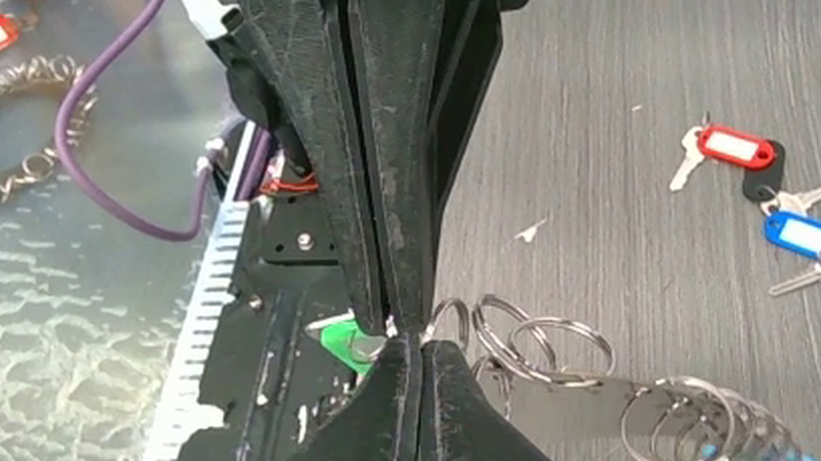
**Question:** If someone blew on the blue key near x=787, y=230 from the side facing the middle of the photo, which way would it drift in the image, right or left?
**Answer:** Right.

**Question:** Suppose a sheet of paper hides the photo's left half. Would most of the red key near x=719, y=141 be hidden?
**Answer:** No.

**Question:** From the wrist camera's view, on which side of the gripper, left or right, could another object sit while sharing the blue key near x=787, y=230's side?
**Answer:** Right.

